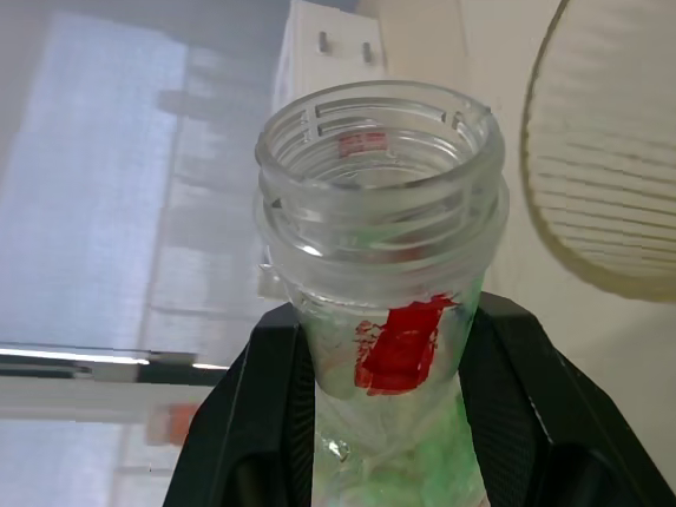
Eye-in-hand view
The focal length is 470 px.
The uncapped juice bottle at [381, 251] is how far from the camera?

around 61 millimeters

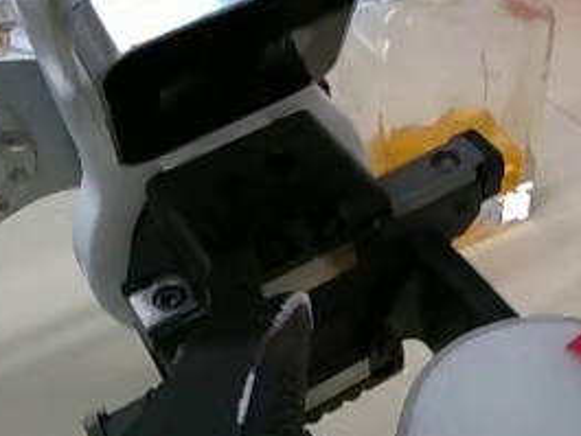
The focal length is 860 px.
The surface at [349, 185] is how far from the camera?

around 150 millimeters

